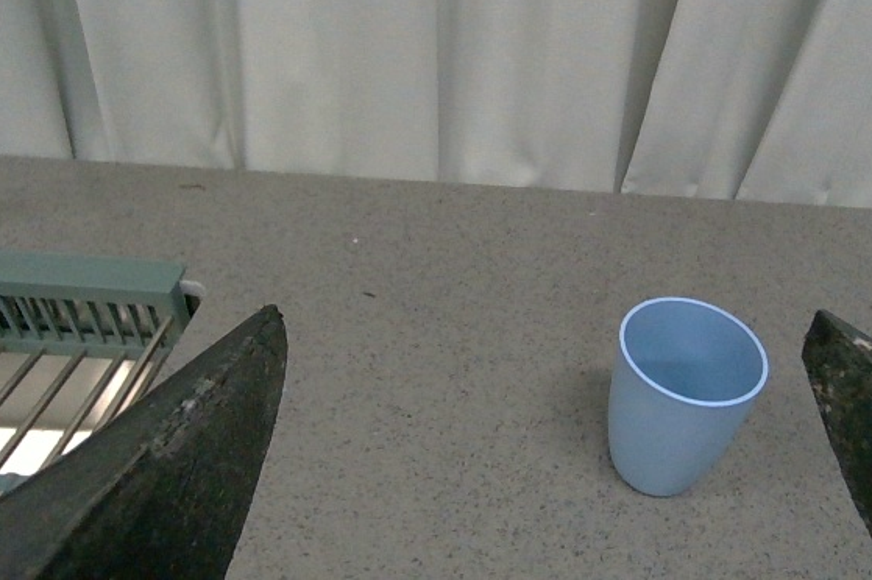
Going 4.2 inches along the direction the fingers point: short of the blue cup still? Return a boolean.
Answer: True
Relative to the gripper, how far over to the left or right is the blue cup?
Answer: 5 inches right.
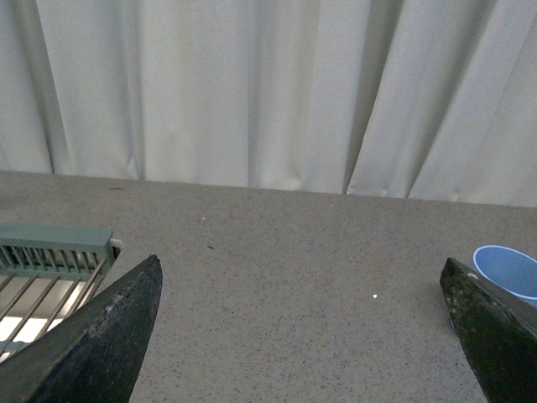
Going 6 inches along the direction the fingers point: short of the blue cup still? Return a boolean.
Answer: True
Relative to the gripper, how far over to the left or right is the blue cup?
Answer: 11 inches right.
